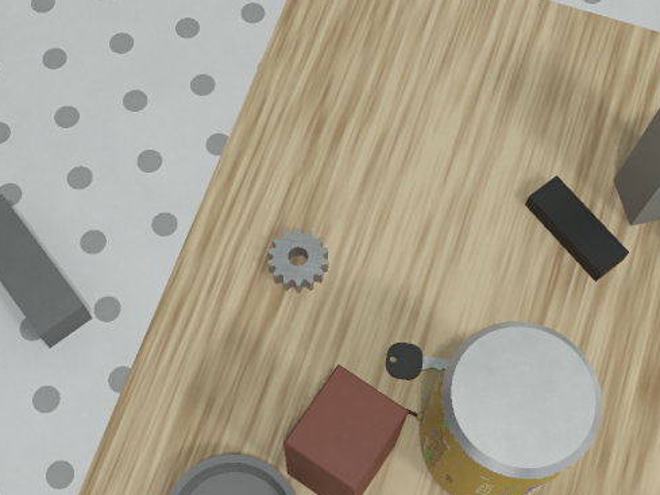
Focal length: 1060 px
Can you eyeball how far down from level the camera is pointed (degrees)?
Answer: 69°
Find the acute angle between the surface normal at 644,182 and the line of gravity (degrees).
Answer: 90°
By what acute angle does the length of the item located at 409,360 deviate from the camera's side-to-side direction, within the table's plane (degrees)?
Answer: 7°
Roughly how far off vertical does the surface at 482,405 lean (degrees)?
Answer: 90°
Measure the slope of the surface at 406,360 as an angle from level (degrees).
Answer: 0°
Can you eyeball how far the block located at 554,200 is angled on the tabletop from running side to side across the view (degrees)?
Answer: 52°
